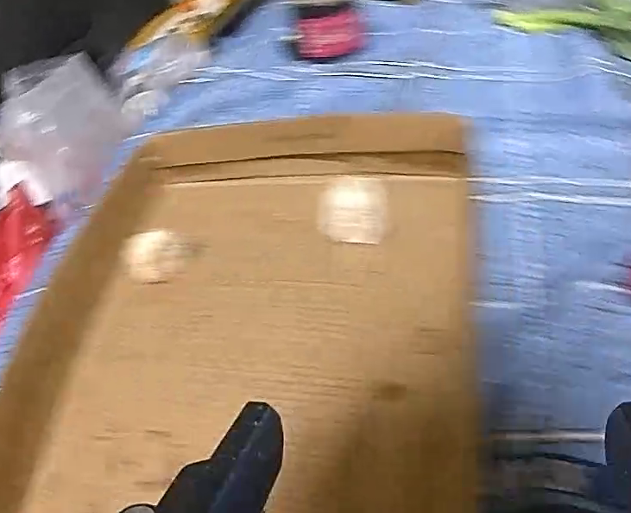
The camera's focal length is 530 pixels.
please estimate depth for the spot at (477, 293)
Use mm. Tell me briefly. 233 mm from the camera.
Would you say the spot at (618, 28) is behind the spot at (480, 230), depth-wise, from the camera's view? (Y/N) Y.
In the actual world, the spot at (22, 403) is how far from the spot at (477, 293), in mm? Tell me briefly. My estimate is 226 mm.
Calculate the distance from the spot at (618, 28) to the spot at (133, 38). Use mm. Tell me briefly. Close to 1076 mm.
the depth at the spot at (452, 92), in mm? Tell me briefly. Looks like 349 mm.
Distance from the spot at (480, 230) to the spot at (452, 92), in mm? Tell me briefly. approx 136 mm
